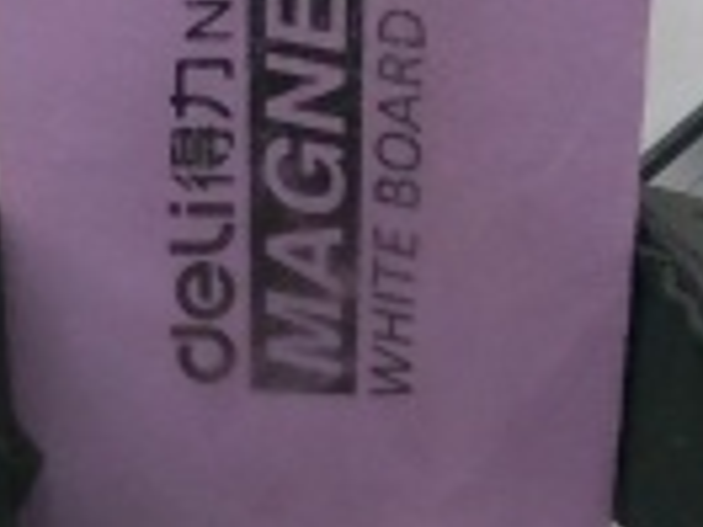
How far into the scene is pixel (61, 369), counting from the camera? Give it in cm. A rough figure will do. Number only.
10

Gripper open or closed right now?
Can't tell from this view.

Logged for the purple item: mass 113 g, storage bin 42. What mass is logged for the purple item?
The logged mass is 113 g.

Tell me the distance from the viewpoint to pixel (55, 77). Give it in cm. A rough figure will do. Number only.
10

How far does the camera sit from the flat purple magnetic whiteboard eraser at (311, 220)? Give it in cm. A rough figure will do. Number only.
10

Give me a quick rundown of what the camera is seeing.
A flat purple surface with dark print running sideways fills most of the view. Dark shapes show along the left and right edges, and there's a pale patch at the top right. The image is fairly soft and low-res.

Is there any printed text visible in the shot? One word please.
Yes

